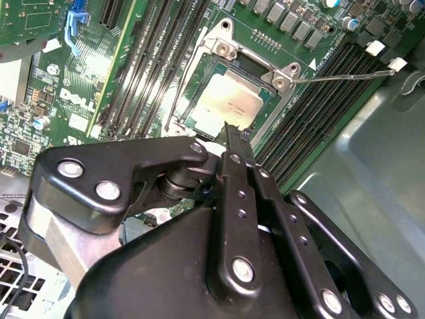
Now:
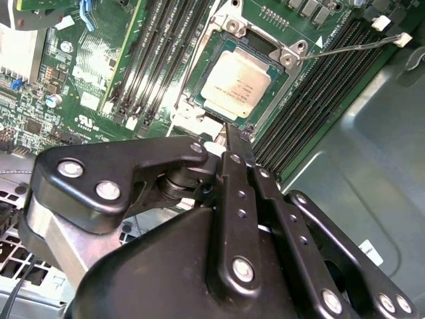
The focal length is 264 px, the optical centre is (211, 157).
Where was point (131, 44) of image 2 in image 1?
[117, 69]
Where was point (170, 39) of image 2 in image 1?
[159, 62]
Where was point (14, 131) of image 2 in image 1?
[2, 152]
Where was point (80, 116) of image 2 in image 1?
[69, 137]
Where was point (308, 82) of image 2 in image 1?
[301, 104]
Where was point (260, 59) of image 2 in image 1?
[252, 82]
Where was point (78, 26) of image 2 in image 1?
[64, 49]
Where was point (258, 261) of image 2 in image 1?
on the gripper
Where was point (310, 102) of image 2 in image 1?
[304, 123]
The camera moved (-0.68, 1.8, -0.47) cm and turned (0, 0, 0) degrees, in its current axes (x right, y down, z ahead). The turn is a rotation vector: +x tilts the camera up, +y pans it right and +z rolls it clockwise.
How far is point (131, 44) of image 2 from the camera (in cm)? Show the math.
In image 1: (117, 69)
Lens distortion: small
Corrected for the turn = (117, 69) rotated by (0, 0, 0) degrees = (117, 69)
Shift in y = 69 - 44 = 25 px
Pixels from centre = 69 - 157 = -88 px
Depth = (focal length * move down - pixels from centre * move ahead) / shift = (264 * 1.8 - (-88) * (-0.47)) / 25 = (475.2 - 41.36) / 25 = 433.84 / 25 = 17.4 cm
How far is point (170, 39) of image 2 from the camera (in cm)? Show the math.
In image 1: (159, 62)
Lens distortion: small
Corrected for the turn = (159, 62) rotated by (0, 0, 0) degrees = (159, 62)
Shift in y = 62 - 39 = 23 px
Pixels from centre = 62 - 157 = -95 px
Depth = (focal length * move down - pixels from centre * move ahead) / shift = (264 * 1.8 - (-95) * (-0.47)) / 23 = (475.2 - 44.65) / 23 = 430.55 / 23 = 18.7 cm
